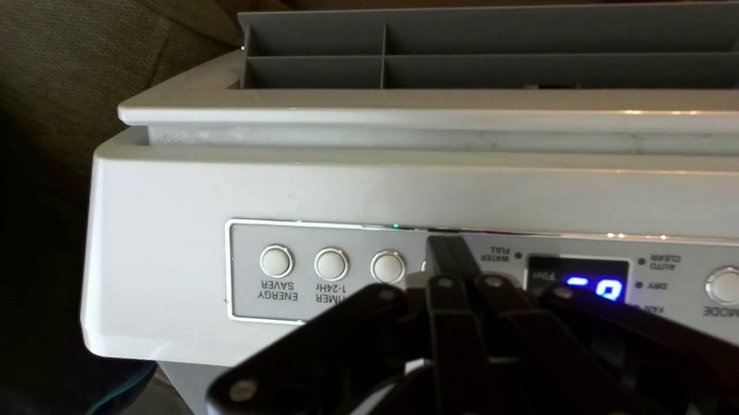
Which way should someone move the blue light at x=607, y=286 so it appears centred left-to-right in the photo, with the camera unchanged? left
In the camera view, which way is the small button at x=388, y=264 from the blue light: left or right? left
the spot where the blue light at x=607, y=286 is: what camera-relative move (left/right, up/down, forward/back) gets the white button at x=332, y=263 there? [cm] 11.6 to the right; 0.8 down; 1.3 back
